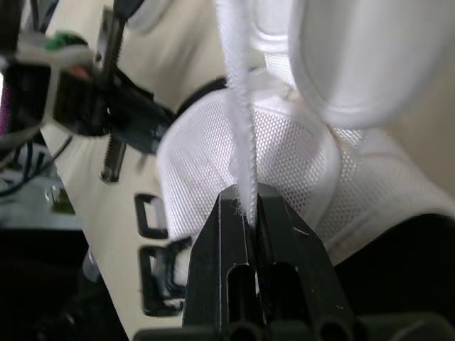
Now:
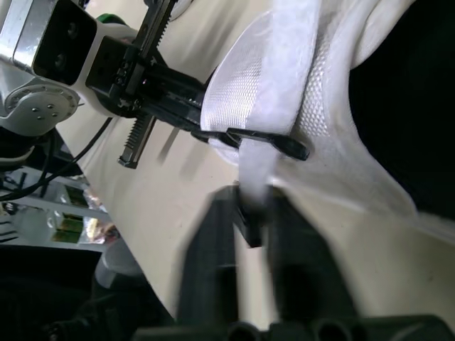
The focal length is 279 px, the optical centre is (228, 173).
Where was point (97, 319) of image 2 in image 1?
[83, 316]
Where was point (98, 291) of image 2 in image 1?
[85, 285]
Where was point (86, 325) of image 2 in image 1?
[72, 322]
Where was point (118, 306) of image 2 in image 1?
[102, 303]
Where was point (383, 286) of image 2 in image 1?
out of view
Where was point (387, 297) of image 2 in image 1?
out of view
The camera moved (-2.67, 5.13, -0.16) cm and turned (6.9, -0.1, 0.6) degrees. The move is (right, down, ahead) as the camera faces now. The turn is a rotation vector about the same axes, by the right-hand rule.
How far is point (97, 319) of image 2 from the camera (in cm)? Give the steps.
Match in image 1: (83, 316)
Lens distortion: small
Corrected for the turn = (83, 316) rotated by (-6.9, 0.1, -0.6) degrees = (75, 363)
Shift in y = 363 - 319 = 44 px
Pixels from centre = 363 - 173 = 190 px
Depth = (focal length · move down - pixels from centre · move ahead) / shift = (279 · 5.13 - 190 · (-0.16)) / 44 = (1431.27 - (-30.4)) / 44 = 1461.67 / 44 = 33.2 cm
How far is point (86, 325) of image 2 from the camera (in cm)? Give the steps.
Match in image 1: (72, 322)
Lens distortion: small
Corrected for the turn = (72, 322) rotated by (-6.9, 0.1, -0.6) degrees = (62, 370)
Shift in y = 370 - 325 = 45 px
Pixels from centre = 370 - 173 = 197 px
Depth = (focal length · move down - pixels from centre · move ahead) / shift = (279 · 5.13 - 197 · (-0.16)) / 45 = (1431.27 - (-31.52)) / 45 = 1462.79 / 45 = 32.5 cm
